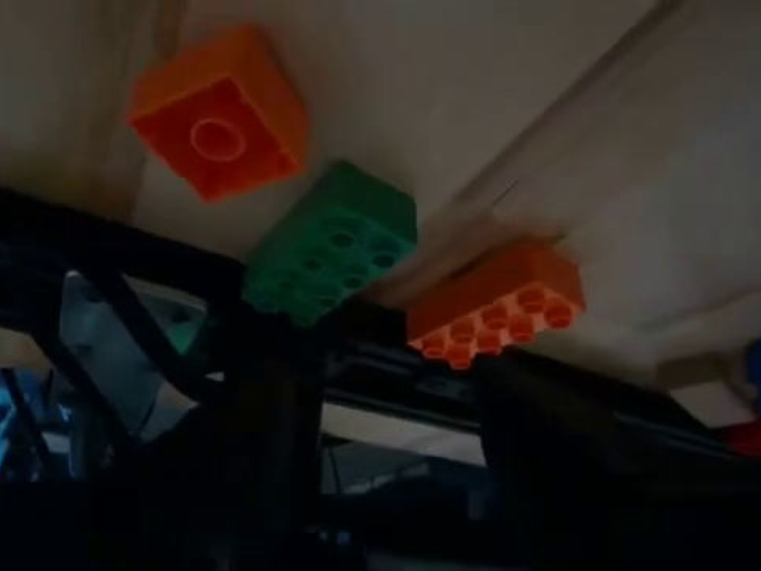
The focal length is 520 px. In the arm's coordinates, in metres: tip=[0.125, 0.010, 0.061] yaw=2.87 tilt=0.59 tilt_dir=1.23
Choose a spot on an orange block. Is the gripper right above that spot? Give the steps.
Orange block: at (219, 118)
Where the gripper would land: (389, 152)
Gap right in the picture ≈ -0.041 m
Gap up in the picture ≈ 0.027 m
Picture right, in the arm's axes = (cos(yaw), sin(yaw)) = (cos(2.87), sin(2.87)) = (-0.963, 0.268)
Picture up, in the arm's axes = (-sin(yaw), cos(yaw)) = (-0.268, -0.963)
Move = gap right · picture right + gap up · picture up = -0.041 · (-0.963, 0.268) + 0.027 · (-0.268, -0.963) = (0.032, -0.037) m
Target = tip + move = (0.125, 0.010) + (0.032, -0.037) = (0.157, -0.027) m
Length of the move = √(0.032² + (-0.037)²) = 0.049 m
Lined up (within 0.02 m)? 0.049 ≥ 0.02, so no
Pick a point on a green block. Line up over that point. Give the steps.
Green block: at (343, 238)
Where the gripper would land: (389, 152)
Gap right in the picture ≈ -0.013 m
Gap up in the picture ≈ -0.017 m
Picture right, in the arm's axes = (cos(yaw), sin(yaw)) = (cos(2.87), sin(2.87)) = (-0.963, 0.268)
Picture up, in the arm's axes = (-sin(yaw), cos(yaw)) = (-0.268, -0.963)
Move = gap right · picture right + gap up · picture up = -0.013 · (-0.963, 0.268) + (-0.017) · (-0.268, -0.963) = (0.017, 0.013) m
Target = tip + move = (0.125, 0.010) + (0.017, 0.013) = (0.142, 0.023) m
Length of the move = √(0.017² + 0.013²) = 0.021 m
Lined up already (within 0.02 m)? 0.021 ≥ 0.02, so no
